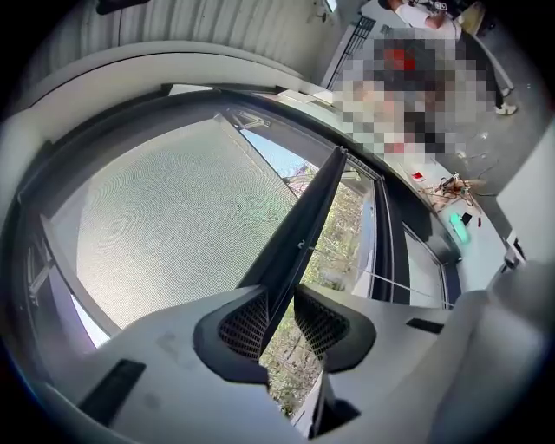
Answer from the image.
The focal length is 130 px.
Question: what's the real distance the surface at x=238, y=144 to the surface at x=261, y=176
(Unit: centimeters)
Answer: 19.1cm

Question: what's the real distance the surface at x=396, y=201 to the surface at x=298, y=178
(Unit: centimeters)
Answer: 38.5cm

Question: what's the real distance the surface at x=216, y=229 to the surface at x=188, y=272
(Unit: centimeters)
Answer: 15.7cm

